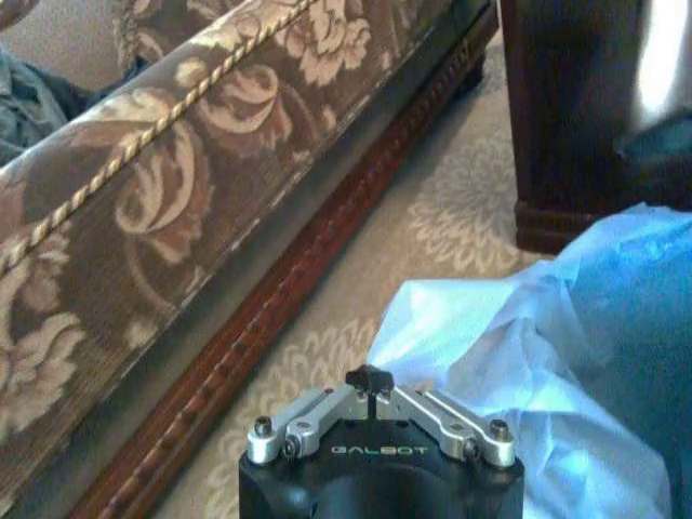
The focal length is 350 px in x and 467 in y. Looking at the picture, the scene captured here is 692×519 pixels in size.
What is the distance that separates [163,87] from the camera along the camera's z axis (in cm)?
48.8

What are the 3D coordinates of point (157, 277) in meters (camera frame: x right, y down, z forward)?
(-0.258, 0.013, 0.467)

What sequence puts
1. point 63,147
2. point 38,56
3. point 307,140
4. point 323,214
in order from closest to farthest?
1. point 63,147
2. point 307,140
3. point 323,214
4. point 38,56

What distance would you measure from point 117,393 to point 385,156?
2.185 ft

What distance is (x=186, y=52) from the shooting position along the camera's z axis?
1.735 feet

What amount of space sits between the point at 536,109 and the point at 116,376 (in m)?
0.683

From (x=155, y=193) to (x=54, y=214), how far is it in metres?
0.106

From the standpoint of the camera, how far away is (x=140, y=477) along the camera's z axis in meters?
0.545

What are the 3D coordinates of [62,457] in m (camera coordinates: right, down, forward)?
(-0.387, 0.195, 0.469)

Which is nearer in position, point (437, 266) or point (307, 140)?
point (307, 140)

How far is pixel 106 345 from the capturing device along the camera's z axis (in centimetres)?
43.1

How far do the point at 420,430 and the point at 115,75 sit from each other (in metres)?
1.312

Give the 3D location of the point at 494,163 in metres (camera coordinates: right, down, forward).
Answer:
(0.373, -0.195, 0.915)

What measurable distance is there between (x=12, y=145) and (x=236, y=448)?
25.67 inches

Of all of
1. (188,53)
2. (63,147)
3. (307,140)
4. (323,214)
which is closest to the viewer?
(63,147)

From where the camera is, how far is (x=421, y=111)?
38.09 inches

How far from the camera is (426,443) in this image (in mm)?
128

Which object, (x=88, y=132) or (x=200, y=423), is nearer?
(x=88, y=132)

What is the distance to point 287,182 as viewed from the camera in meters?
0.587

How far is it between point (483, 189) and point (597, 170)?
1.052 feet

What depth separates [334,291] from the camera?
84.1cm

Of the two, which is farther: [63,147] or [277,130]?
[277,130]

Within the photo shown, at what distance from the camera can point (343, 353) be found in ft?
2.340
